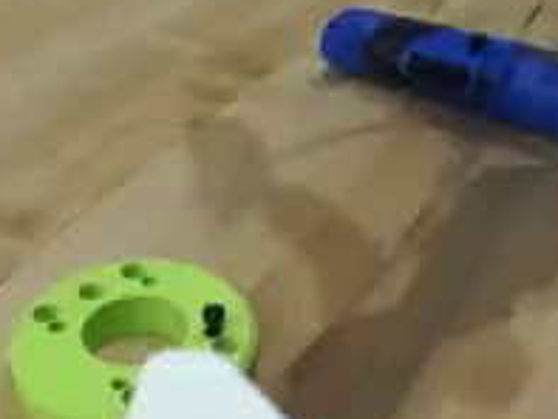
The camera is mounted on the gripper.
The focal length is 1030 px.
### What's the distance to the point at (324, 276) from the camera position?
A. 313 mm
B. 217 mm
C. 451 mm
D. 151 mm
C

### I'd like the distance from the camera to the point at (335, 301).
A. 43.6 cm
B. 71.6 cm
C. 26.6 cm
A

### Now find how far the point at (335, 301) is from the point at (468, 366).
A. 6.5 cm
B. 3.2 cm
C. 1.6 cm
A

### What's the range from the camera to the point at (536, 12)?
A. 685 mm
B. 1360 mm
A

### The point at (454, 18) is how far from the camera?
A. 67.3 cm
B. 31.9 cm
A

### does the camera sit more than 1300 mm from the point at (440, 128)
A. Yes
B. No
B

